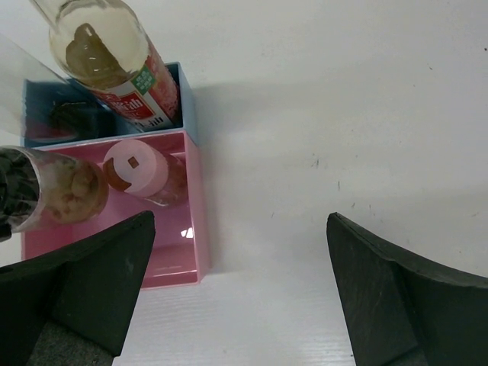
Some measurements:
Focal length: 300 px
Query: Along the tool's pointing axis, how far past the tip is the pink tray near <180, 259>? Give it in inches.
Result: 2.8
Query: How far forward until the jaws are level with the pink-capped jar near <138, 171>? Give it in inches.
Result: 3.4
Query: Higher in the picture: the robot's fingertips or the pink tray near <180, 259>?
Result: the robot's fingertips
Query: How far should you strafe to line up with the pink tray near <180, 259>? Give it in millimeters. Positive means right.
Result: -76
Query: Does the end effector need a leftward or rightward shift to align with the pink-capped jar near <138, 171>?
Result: left
